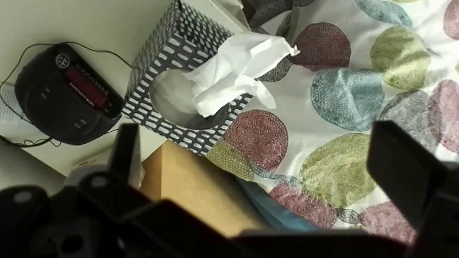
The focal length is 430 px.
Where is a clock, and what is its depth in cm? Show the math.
Position in the image: (63, 99)
Edges: (28, 62), (102, 135)
Size in the image = sqrt((102 - 28)**2 + (135 - 62)**2) = 104 px
Physical size ~ 13.6 cm
Distance from the camera = focal length * physical size / size in the image = 430 * 13.6 / 104 = 56.2 cm
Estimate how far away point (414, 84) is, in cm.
72.8
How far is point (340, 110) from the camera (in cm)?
66.4
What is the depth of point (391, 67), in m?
0.713
